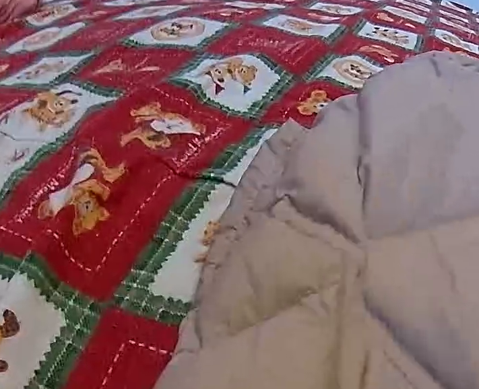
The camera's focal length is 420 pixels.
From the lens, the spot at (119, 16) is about 494 mm away.
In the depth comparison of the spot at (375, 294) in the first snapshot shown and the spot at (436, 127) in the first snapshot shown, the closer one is the spot at (375, 294) in the first snapshot shown.
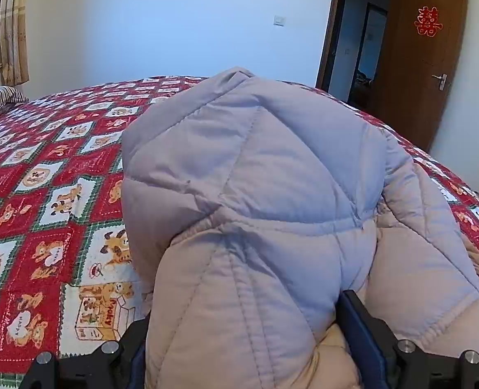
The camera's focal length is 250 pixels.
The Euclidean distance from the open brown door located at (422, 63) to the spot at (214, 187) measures 2547 mm.
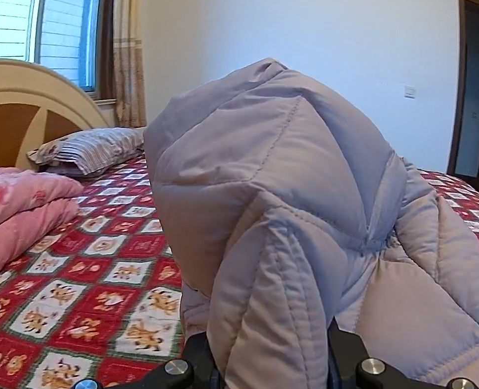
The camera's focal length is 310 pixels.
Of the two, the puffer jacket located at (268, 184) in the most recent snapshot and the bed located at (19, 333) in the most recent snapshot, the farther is the bed.
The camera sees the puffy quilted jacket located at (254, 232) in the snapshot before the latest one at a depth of 89 mm.
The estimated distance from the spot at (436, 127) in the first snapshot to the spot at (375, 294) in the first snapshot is 81 mm.
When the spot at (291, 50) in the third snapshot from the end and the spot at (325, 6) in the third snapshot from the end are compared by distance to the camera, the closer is the spot at (291, 50) in the third snapshot from the end.
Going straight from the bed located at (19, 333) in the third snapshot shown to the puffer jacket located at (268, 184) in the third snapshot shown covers 459 mm.
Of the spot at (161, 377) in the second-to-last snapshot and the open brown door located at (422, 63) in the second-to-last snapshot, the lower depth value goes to the spot at (161, 377) in the second-to-last snapshot.
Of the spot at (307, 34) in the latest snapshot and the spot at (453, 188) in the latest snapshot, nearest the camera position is the spot at (453, 188) in the latest snapshot.
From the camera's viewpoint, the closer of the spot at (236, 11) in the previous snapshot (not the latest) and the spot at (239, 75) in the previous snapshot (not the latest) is the spot at (239, 75) in the previous snapshot (not the latest).
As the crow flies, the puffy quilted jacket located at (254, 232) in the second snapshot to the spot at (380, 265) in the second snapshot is 73 mm.
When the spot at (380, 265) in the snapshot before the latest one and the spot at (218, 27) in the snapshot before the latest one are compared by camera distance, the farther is the spot at (218, 27) in the snapshot before the latest one.
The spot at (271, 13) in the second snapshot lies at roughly 1688 mm from the camera.
